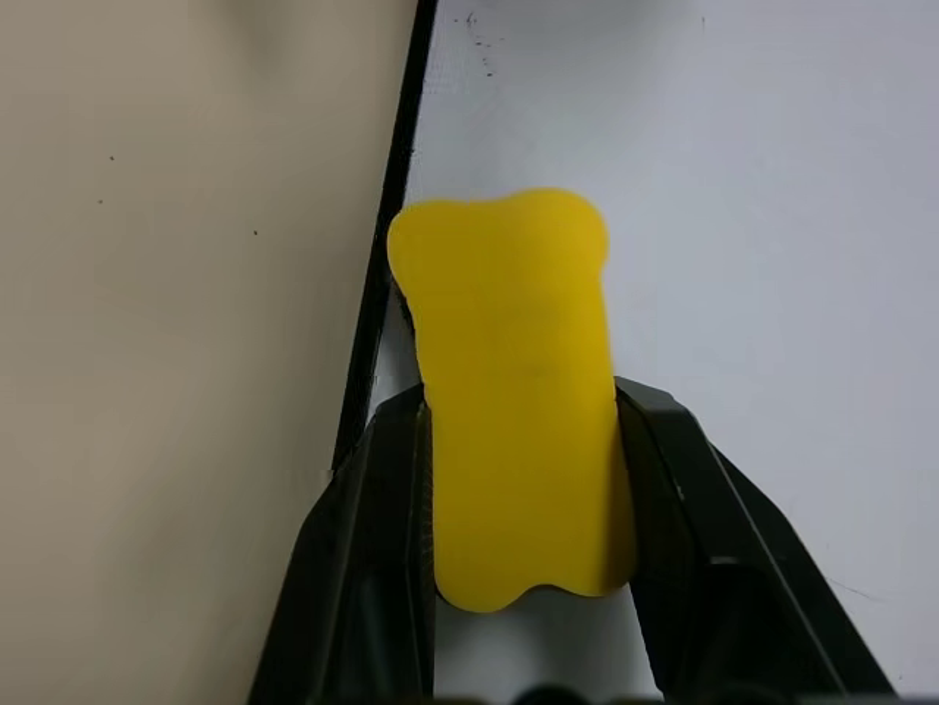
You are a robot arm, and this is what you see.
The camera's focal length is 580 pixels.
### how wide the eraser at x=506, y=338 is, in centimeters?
Something like 2.8 cm.

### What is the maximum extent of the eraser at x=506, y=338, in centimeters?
Roughly 6.0 cm.

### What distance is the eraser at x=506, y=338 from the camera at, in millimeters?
I'd say 87 mm.

